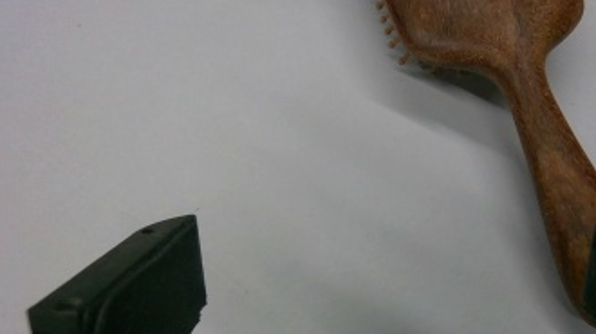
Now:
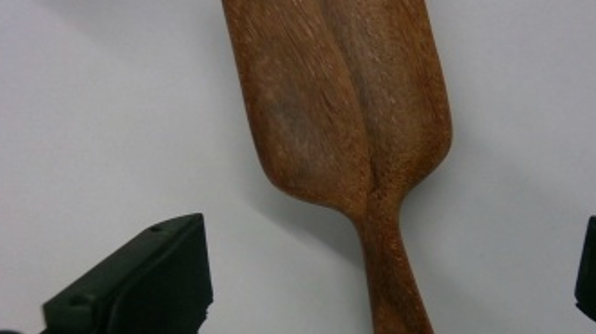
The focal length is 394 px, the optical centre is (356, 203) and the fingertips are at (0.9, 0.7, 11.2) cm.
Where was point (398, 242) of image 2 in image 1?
[549, 92]
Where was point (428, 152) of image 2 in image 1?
[567, 7]
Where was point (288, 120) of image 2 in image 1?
out of view
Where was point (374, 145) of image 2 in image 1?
out of view
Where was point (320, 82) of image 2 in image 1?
out of view
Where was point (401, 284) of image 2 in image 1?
[562, 130]
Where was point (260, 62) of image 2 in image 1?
out of view
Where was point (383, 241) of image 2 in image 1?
[536, 87]
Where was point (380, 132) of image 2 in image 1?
out of view
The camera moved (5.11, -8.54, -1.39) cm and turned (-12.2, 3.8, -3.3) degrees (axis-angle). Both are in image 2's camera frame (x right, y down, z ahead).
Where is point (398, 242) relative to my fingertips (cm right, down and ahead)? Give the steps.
In image 1: (549, 92)
Lens distortion: small
With the camera's turn undone = (549, 92) rotated by (12.2, -3.8, 3.3) degrees = (541, 11)
Parallax in y = 11 - 242 = -231 px
Pixels from centre = 11 - 203 = -192 px
Depth = (focal length · move down - pixels from centre · move ahead) / parallax = (394 · (-8.54) - (-192) · (-1.39)) / (-231) = (-3364.76 - 266.88) / (-231) = -3631.64 / (-231) = 15.7 cm
Right of the camera = (x - centre x) · depth / focal length = (398 - 356) · 15.7 / 394 = 1.7 cm
Down from the camera = (y - centre y) · depth / focal length = (242 - 203) · 15.7 / 394 = 1.6 cm
From the fingertips = (right, down, depth) - fingertips = (1.7, 1.6, 15.7) - (0.9, 0.7, 11.2) = (0.8, 0.9, 4.5) cm
Is that point where the fingertips would close? no
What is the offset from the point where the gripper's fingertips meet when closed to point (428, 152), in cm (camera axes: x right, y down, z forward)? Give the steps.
In image 1: (567, 7)
Lens distortion: small
With the camera's turn undone = (567, 7) rotated by (12.2, -3.8, 3.3) degrees = (575, -88)
Parallax in y = -88 - 152 = -240 px
Pixels from centre = -88 - 203 = -291 px
Depth = (focal length · move down - pixels from centre · move ahead) / parallax = (394 · (-8.54) - (-291) · (-1.39)) / (-240) = (-3364.76 - 404.49) / (-240) = -3769.25 / (-240) = 15.7 cm
Right of the camera = (x - centre x) · depth / focal length = (428 - 356) · 15.7 / 394 = 2.9 cm
Down from the camera = (y - centre y) · depth / focal length = (152 - 203) · 15.7 / 394 = -2.0 cm
From the fingertips = (right, down, depth) - fingertips = (2.9, -2.0, 15.7) - (0.9, 0.7, 11.2) = (2.0, -2.7, 4.5) cm
Is that point where the fingertips would close? no
